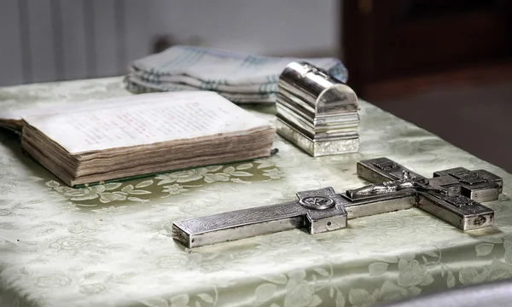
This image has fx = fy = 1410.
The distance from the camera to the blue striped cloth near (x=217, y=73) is 1.57 m.
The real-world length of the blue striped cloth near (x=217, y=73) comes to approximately 0.25 m.
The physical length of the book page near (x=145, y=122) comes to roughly 0.23 m.
